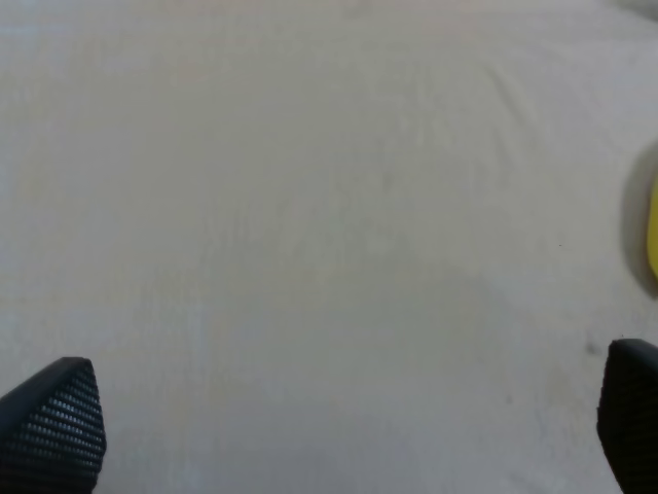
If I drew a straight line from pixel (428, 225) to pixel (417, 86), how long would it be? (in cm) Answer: About 14.0 centimeters.
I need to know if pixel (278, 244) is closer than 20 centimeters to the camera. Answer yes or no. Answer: no
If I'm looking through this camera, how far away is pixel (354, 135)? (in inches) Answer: Looks like 19.2 inches.
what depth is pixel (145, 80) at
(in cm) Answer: That's 51.5 centimeters.
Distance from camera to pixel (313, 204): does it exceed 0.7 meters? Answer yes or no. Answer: no
